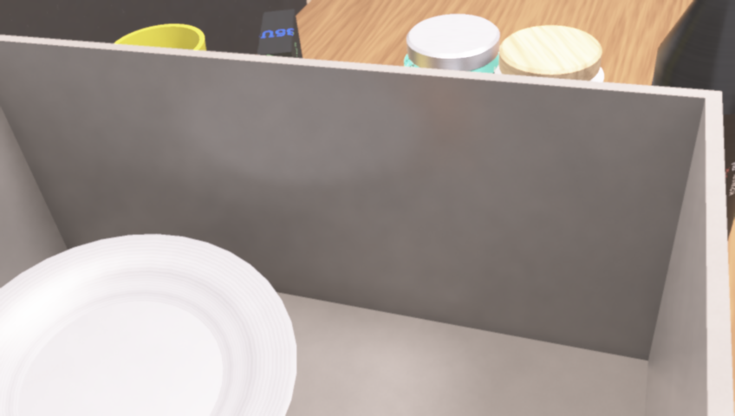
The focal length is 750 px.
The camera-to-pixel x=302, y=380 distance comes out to 424 mm.
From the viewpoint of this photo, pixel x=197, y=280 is 408 mm away.
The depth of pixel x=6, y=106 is 452 mm.
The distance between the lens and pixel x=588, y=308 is 401 mm.
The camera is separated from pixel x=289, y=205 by 427 mm.
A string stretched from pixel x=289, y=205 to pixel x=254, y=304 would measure 63 mm.
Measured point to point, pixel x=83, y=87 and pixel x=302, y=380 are 205 mm apart.
